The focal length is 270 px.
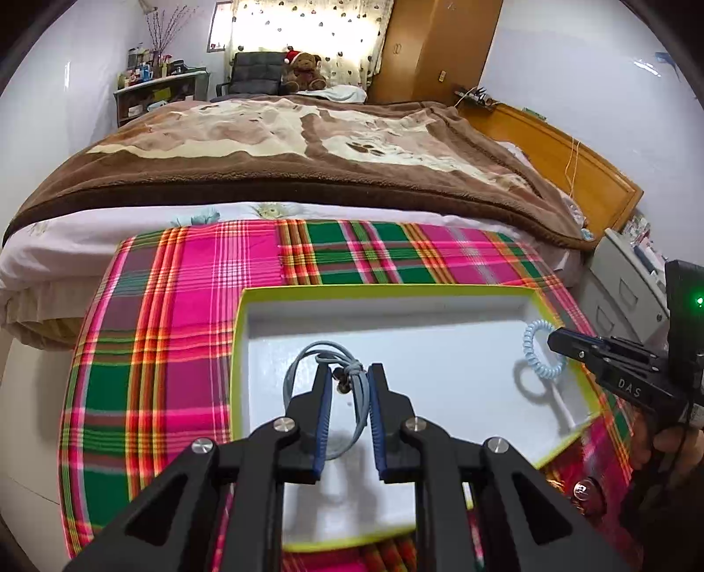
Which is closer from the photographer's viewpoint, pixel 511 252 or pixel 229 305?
pixel 229 305

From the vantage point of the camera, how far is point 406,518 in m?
0.115

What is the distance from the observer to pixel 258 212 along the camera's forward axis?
0.365 metres

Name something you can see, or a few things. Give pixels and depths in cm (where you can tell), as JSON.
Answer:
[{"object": "tray", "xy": [440, 348], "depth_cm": 20.2}, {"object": "grey cord", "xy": [299, 361]}]

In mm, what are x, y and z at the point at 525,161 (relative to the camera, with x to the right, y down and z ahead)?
(913, -727, 1035)

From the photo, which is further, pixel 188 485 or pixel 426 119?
pixel 426 119

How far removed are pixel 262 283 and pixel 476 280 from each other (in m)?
0.221

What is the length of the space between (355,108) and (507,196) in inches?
49.13

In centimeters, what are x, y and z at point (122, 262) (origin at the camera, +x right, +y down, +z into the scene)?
(-21.8, -3.9, 19.3)

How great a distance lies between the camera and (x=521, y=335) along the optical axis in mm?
230

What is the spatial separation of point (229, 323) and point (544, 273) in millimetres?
416

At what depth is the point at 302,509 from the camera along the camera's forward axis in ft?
0.366

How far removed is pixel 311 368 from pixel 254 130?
798 millimetres

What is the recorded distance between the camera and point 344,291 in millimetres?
186

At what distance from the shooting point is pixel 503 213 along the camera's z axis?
1.627 ft

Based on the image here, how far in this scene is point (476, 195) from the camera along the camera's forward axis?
0.478 meters

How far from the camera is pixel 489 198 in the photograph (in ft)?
1.601

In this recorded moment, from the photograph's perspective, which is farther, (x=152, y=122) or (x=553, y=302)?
(x=152, y=122)
